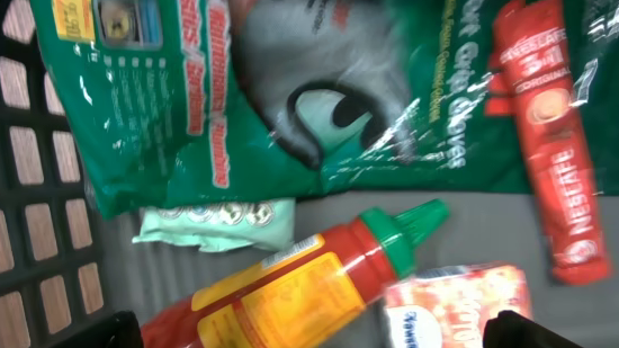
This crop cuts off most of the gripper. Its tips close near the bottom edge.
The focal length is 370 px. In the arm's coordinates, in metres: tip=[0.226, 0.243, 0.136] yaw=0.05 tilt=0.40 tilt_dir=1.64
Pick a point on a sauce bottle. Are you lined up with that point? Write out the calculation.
Sauce bottle: at (230, 337)
Going straight down, the gripper lands at: (318, 265)
Offset right in the image ~ -0.040 m
Offset up in the image ~ -0.030 m
Image right, in the arm's axes = (cos(yaw), sin(yaw)) = (cos(0.05), sin(0.05)) = (0.999, 0.050)
Image up, in the arm's axes = (-sin(yaw), cos(yaw)) = (-0.050, 0.999)
Move = offset right * image right + offset up * image up = -0.040 * (0.999, 0.050) + (-0.030) * (-0.050, 0.999) = (-0.038, -0.032) m
Goal = tip + move = (0.226, 0.243) + (-0.038, -0.032) = (0.188, 0.211) m
Length of the move = sqrt((-0.038)**2 + (-0.032)**2) = 0.050 m
Lined up (within 0.02 m)? 0.050 >= 0.02, so no
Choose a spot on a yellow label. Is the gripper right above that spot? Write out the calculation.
Yellow label: at (265, 330)
Going straight down, the gripper lands at: (318, 265)
Offset right in the image ~ -0.023 m
Offset up in the image ~ -0.028 m
Image right, in the arm's axes = (cos(yaw), sin(yaw)) = (cos(0.05), sin(0.05)) = (0.999, 0.050)
Image up, in the arm's axes = (-sin(yaw), cos(yaw)) = (-0.050, 0.999)
Move = offset right * image right + offset up * image up = -0.023 * (0.999, 0.050) + (-0.028) * (-0.050, 0.999) = (-0.022, -0.029) m
Goal = tip + move = (0.226, 0.243) + (-0.022, -0.029) = (0.204, 0.214) m
Length of the move = sqrt((-0.022)**2 + (-0.029)**2) = 0.036 m
Lined up (within 0.02 m)? 0.036 >= 0.02, so no
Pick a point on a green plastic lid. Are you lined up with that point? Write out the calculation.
Green plastic lid: at (402, 230)
Going straight down, the gripper lands at: (318, 265)
Offset right in the image ~ 0.041 m
Offset up in the image ~ 0.015 m
Image right, in the arm's axes = (cos(yaw), sin(yaw)) = (cos(0.05), sin(0.05)) = (0.999, 0.050)
Image up, in the arm's axes = (-sin(yaw), cos(yaw)) = (-0.050, 0.999)
Move = offset right * image right + offset up * image up = 0.041 * (0.999, 0.050) + 0.015 * (-0.050, 0.999) = (0.040, 0.017) m
Goal = tip + move = (0.226, 0.243) + (0.040, 0.017) = (0.266, 0.260) m
Length of the move = sqrt(0.040**2 + 0.017**2) = 0.043 m
Lined up (within 0.02 m)? 0.043 >= 0.02, so no
